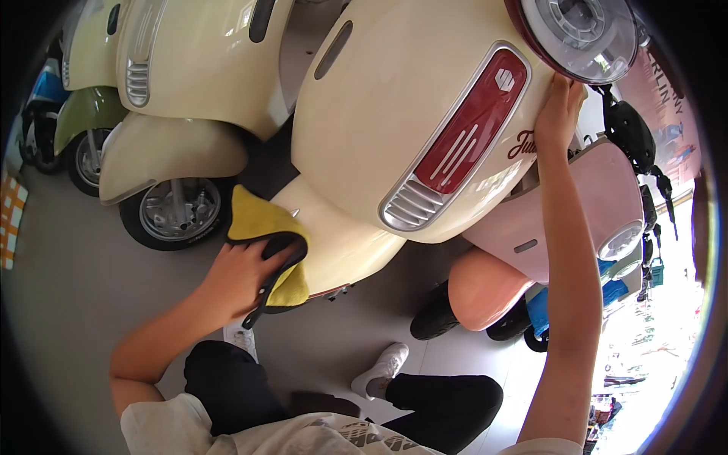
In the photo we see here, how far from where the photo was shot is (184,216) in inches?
19.24

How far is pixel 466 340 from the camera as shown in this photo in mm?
947

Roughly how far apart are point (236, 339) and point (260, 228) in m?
0.517

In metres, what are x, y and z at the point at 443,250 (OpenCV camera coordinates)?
(0.375, 0.085, 0.926)

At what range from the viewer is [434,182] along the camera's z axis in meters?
0.254

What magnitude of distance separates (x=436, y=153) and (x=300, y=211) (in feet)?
0.759

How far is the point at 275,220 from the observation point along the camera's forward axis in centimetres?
32.5

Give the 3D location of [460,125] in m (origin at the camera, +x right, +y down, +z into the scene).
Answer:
(0.110, -0.108, 0.207)

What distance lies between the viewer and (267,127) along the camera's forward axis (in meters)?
0.509

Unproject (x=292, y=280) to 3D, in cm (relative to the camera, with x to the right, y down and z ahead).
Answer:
(-8.8, 7.1, 32.0)

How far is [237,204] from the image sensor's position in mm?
367

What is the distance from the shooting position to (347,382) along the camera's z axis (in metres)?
0.740

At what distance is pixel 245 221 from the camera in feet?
1.095

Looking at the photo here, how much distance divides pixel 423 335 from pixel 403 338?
0.179 m

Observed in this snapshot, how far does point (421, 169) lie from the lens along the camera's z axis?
0.247 metres
